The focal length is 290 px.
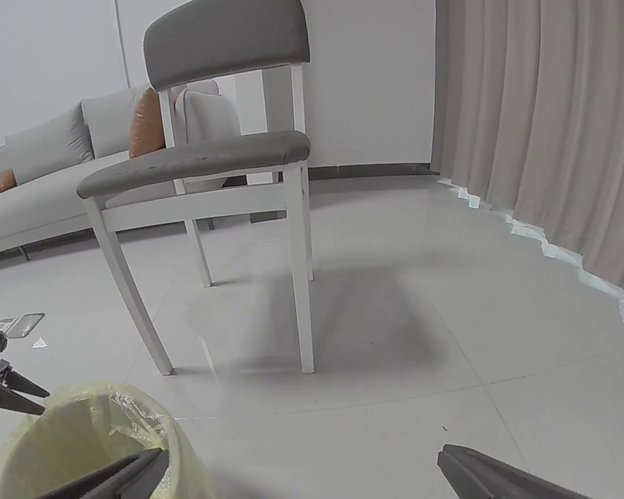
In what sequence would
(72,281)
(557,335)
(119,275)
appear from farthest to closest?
(72,281) → (557,335) → (119,275)

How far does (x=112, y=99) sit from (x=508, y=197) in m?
2.237

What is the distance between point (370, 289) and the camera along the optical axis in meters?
0.864

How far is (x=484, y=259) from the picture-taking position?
1.010 m

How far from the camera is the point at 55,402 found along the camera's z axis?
252 mm

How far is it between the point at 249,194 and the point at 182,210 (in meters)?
0.108

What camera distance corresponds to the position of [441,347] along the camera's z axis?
0.631 m

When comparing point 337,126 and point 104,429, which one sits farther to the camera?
point 337,126

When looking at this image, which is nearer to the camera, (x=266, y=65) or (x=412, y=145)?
(x=266, y=65)

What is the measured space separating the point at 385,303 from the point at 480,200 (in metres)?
1.203

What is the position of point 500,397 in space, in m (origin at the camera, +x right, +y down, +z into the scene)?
(0.389, 0.282, 0.489)

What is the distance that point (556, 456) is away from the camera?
35.5 centimetres

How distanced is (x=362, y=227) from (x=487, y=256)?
523 mm

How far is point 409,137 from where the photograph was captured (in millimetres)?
2075

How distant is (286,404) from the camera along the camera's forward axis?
0.518m

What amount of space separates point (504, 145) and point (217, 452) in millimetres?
1676

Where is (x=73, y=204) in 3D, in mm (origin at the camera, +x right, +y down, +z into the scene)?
(-1151, -265, 1202)

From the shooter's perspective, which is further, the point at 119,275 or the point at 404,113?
the point at 404,113

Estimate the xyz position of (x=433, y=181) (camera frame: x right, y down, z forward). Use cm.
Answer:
(87.0, -50.9, 207.2)

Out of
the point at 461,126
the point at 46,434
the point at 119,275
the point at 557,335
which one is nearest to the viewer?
the point at 46,434

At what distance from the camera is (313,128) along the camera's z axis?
1.991 metres

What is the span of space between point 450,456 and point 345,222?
1313 mm

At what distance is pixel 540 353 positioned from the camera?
0.581 meters
